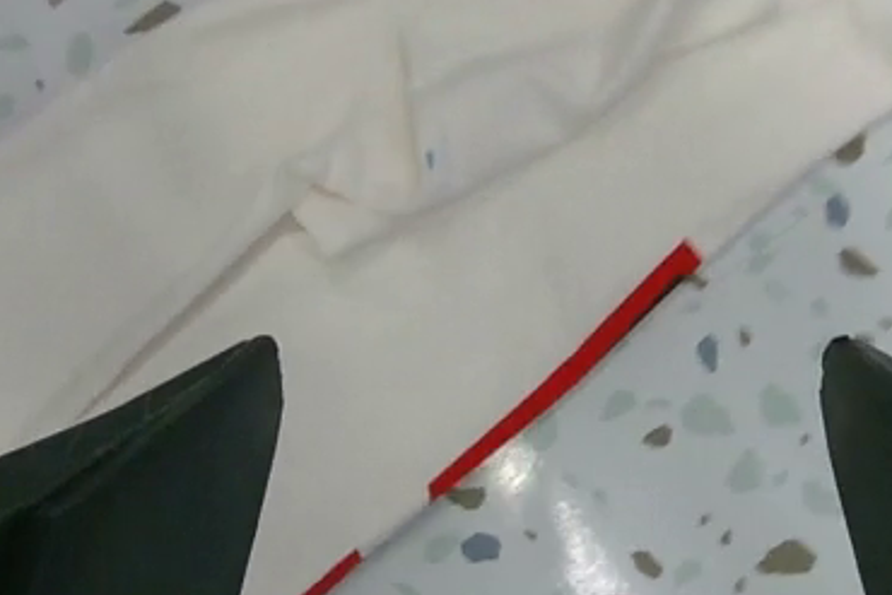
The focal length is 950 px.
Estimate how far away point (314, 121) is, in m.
0.422
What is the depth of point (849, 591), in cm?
39.5
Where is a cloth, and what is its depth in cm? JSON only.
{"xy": [411, 157], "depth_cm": 42.0}
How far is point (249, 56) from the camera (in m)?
0.426
